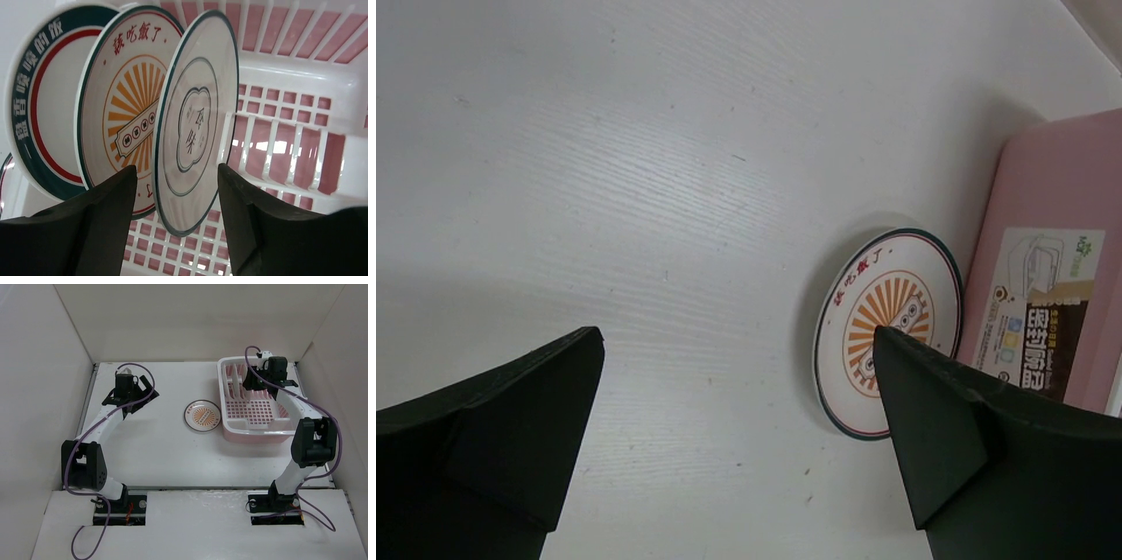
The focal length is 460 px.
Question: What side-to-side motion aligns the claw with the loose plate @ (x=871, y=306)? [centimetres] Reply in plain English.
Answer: The off-center distance of the loose plate @ (x=871, y=306) from the gripper centerline is 10.3 cm to the right.

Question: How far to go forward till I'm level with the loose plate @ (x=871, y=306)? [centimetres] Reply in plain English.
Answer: To be level with the loose plate @ (x=871, y=306), the gripper must still advance 13.9 cm.

